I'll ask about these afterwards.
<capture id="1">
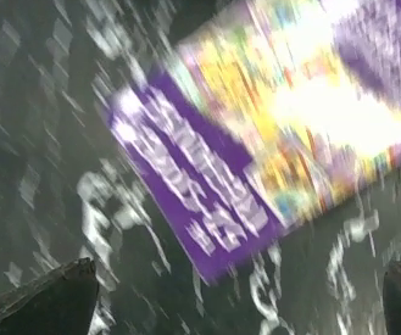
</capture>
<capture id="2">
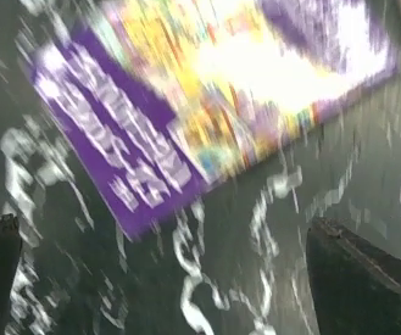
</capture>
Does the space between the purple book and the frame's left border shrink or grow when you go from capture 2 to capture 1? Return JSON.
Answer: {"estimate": "grow"}
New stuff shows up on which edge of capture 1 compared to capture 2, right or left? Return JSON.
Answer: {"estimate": "left"}
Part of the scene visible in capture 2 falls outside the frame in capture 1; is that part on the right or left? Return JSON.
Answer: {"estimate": "right"}
